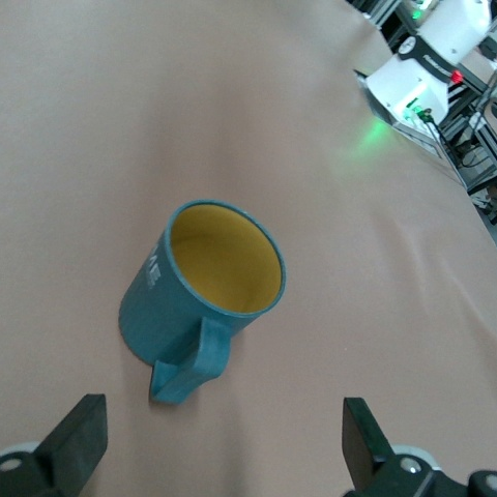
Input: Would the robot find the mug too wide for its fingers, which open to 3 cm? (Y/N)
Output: Y
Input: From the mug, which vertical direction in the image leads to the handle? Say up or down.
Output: down
